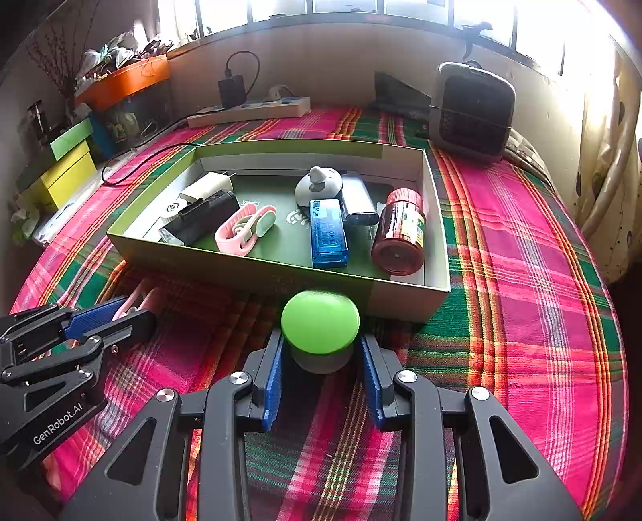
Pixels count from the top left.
Can you tell me whether the green box at (401, 299) or point (147, 277) is closer to the camera? -> The green box at (401, 299) is the nearer one.
How far away does point (341, 333) sit from the point where this was shot? -> Approximately 10 cm.
Depth to point (137, 196), please. -> Around 24 cm.
Which one's nearer, point (366, 322) or point (290, 338)? -> Point (290, 338), it seems.
Give the depth of point (318, 472) relative to the camera. -> 8 cm from the camera.
Could you estimate how far point (252, 273) is from the camera? -> Maybe 12 cm.
